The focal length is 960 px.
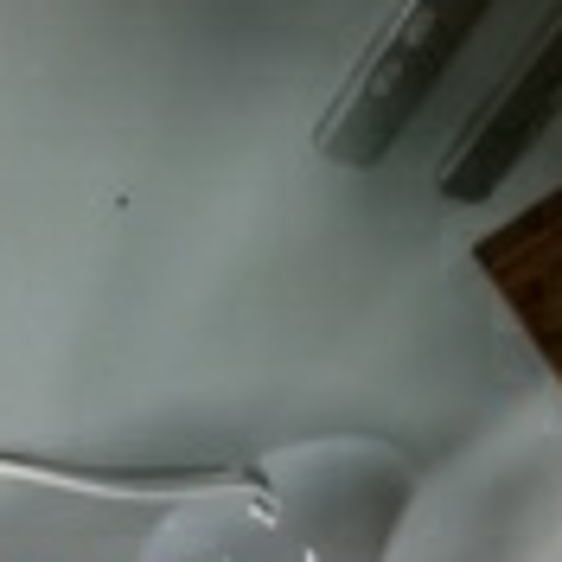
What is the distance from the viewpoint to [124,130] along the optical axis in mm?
251

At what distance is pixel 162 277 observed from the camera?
289mm

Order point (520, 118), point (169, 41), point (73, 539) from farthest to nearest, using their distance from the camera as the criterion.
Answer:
1. point (73, 539)
2. point (520, 118)
3. point (169, 41)

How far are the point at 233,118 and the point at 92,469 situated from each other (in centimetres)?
14.4

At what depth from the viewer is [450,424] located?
15.88 inches

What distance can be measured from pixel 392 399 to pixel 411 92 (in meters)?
0.142

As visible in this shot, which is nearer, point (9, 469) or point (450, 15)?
point (450, 15)

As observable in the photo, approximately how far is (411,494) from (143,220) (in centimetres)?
21.5

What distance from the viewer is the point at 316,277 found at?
0.313m

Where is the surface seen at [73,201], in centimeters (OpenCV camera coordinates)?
(-5.5, -2.1, 25.9)

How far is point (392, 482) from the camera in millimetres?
408

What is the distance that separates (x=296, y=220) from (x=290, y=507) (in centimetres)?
14.2

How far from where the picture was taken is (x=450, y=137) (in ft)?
0.958

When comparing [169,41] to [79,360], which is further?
[79,360]

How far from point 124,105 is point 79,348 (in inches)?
3.32

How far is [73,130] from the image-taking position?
246mm

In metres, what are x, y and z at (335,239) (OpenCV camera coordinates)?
(0.017, -0.013, 0.304)

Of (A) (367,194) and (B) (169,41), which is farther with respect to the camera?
(A) (367,194)

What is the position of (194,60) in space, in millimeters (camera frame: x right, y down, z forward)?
(-21, -55, 245)

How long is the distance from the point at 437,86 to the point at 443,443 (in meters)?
0.186

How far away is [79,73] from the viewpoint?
0.775 ft

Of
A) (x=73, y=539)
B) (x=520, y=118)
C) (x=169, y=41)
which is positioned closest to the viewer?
(x=169, y=41)

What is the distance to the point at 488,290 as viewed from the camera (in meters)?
0.350
